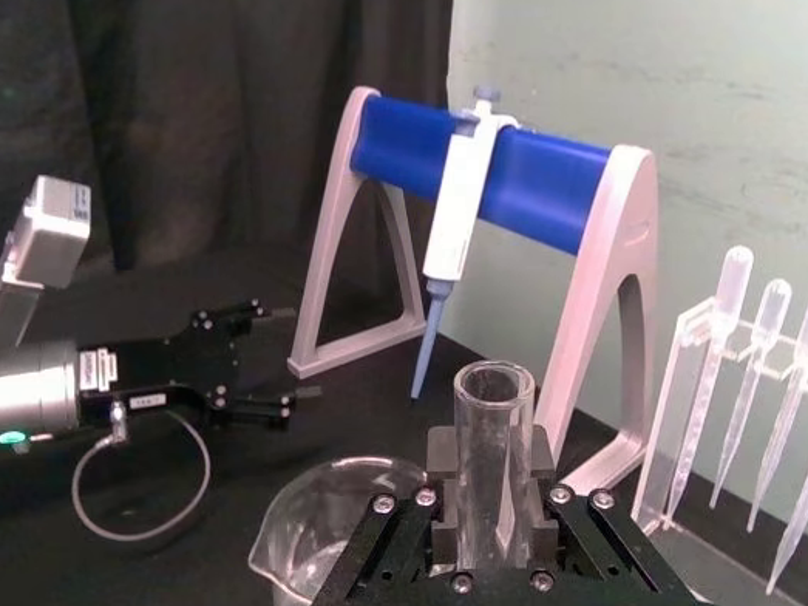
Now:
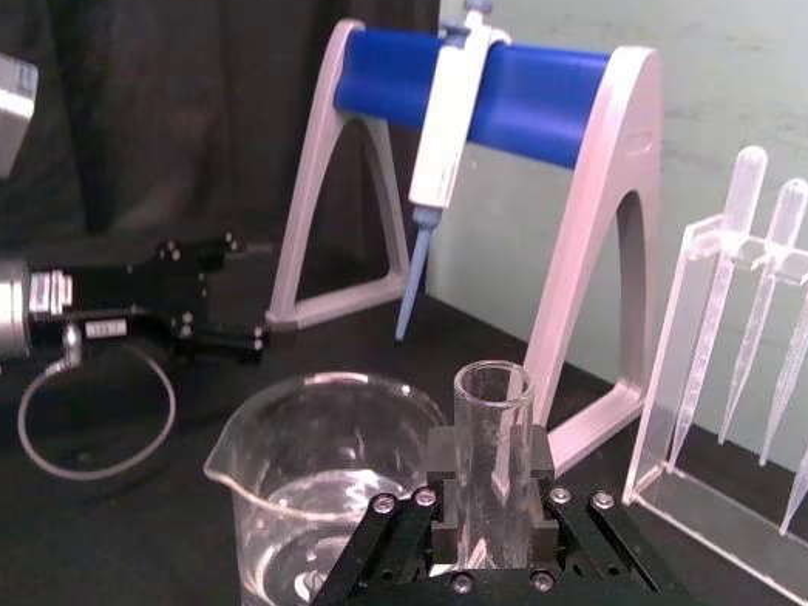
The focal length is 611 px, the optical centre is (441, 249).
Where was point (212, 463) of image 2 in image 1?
[254, 556]
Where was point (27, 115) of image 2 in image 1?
[84, 237]
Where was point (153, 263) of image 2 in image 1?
[188, 333]
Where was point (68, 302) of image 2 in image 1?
[114, 378]
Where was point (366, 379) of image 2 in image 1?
[390, 462]
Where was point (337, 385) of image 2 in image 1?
[362, 467]
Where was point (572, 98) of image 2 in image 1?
[574, 188]
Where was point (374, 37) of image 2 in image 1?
[389, 107]
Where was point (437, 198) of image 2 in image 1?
[450, 272]
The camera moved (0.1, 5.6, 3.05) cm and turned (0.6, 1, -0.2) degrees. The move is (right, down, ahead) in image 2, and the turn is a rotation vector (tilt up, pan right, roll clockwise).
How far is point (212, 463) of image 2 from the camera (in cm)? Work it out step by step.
In image 1: (254, 556)
Lens distortion: small
Corrected for the turn = (254, 556) rotated by (-0.6, -1, 0.2) degrees = (240, 565)
Parallax in y = 565 − 463 = 102 px
Pixels from centre = 565 − 249 = 316 px
Depth = (focal length × move down − pixels from centre × move ahead) ÷ parallax = (611 × 5.6 − 316 × 3.05) ÷ 102 = (3421.6 − 963.8) ÷ 102 = 2457.8 ÷ 102 = 24.1 cm
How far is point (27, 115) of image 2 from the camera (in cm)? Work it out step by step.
In image 1: (84, 237)
Lens distortion: small
Corrected for the turn = (84, 237) rotated by (-0.6, -1, 0.2) degrees = (70, 242)
Parallax in y = 242 − 115 = 127 px
Pixels from centre = 242 − 249 = -7 px
Depth = (focal length × move down − pixels from centre × move ahead) ÷ parallax = (611 × 5.6 − (-7) × 3.05) ÷ 127 = (3421.6 − (-21.35)) ÷ 127 = 3442.95 ÷ 127 = 27.1 cm
